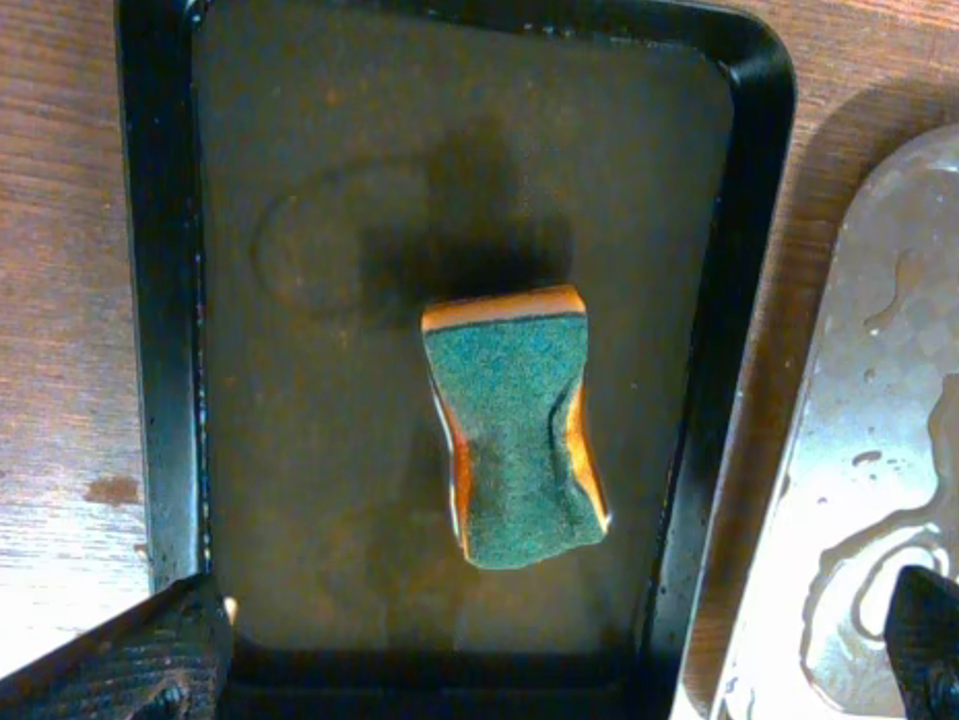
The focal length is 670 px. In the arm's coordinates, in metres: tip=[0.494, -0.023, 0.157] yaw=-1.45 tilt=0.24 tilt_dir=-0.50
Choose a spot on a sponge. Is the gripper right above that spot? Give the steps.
Sponge: pixel (504, 341)
Spot straight below the gripper: (505, 369)
Error right in the image ≈ -0.001 m
Error up in the image ≈ 0.009 m
Image right, in the arm's axes = (cos(yaw), sin(yaw)) = (cos(-1.45), sin(-1.45)) = (0.121, -0.993)
Image up, in the arm's axes = (-sin(yaw), cos(yaw)) = (0.993, 0.121)
Move = error right × image right + error up × image up = -0.001 × (0.121, -0.993) + 0.009 × (0.993, 0.121) = (0.009, 0.002) m
Goal = tip + move = (0.494, -0.023) + (0.009, 0.002) = (0.503, -0.021) m
Distance to move = √(0.009² + 0.002²) = 0.009 m
Lined up (within 0.02 m)? 0.009 < 0.02, so yes
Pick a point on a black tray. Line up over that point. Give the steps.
Black tray: pixel (425, 151)
Spot straight below the gripper: (505, 369)
Error right in the image ≈ -0.025 m
Error up in the image ≈ 0.069 m
Image right, in the arm's axes = (cos(yaw), sin(yaw)) = (cos(-1.45), sin(-1.45)) = (0.121, -0.993)
Image up, in the arm's axes = (-sin(yaw), cos(yaw)) = (0.993, 0.121)
Move = error right × image right + error up × image up = -0.025 × (0.121, -0.993) + 0.069 × (0.993, 0.121) = (0.065, 0.033) m
Goal = tip + move = (0.494, -0.023) + (0.065, 0.033) = (0.559, 0.010) m
Distance to move = √(0.065² + 0.033²) = 0.073 m
Lined up before the move (within 0.02 m)? 0.073 ≥ 0.02, so no
